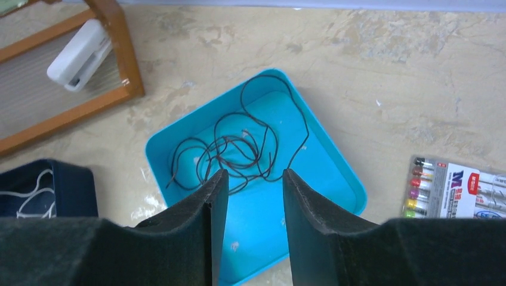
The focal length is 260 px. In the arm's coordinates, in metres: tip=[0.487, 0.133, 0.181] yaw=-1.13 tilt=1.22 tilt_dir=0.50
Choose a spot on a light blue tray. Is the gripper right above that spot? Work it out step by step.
Light blue tray: at (255, 243)
Spot straight below the gripper: (279, 204)
Error right in the image ≈ -0.029 m
Error up in the image ≈ -0.044 m
Image right, in the arm's axes = (cos(yaw), sin(yaw)) = (cos(-1.13), sin(-1.13)) = (0.427, -0.904)
Image up, in the arm's axes = (-sin(yaw), cos(yaw)) = (0.904, 0.427)
Move = error right × image right + error up × image up = -0.029 × (0.427, -0.904) + (-0.044) × (0.904, 0.427) = (-0.052, 0.007) m
Target = tip + move = (0.487, 0.133) + (-0.052, 0.007) = (0.435, 0.140) m
Length of the move = √((-0.052)² + 0.007²) = 0.052 m
Lined up (within 0.02 m)? 0.052 ≥ 0.02, so no
